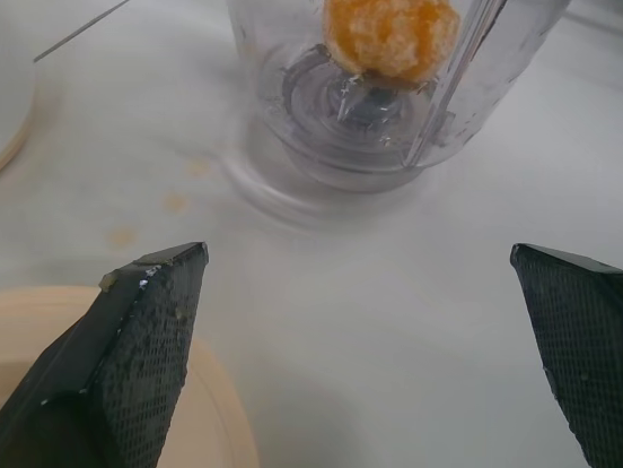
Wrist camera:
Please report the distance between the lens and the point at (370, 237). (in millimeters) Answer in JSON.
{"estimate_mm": 194}

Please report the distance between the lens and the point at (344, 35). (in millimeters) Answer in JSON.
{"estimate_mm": 177}

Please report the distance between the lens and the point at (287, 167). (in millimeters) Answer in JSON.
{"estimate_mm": 214}

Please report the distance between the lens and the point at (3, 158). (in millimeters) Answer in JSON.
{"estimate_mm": 191}

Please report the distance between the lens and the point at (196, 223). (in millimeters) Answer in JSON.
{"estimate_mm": 193}

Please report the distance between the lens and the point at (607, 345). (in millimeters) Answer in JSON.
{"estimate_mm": 70}

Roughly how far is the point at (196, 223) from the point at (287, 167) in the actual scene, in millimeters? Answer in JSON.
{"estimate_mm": 51}

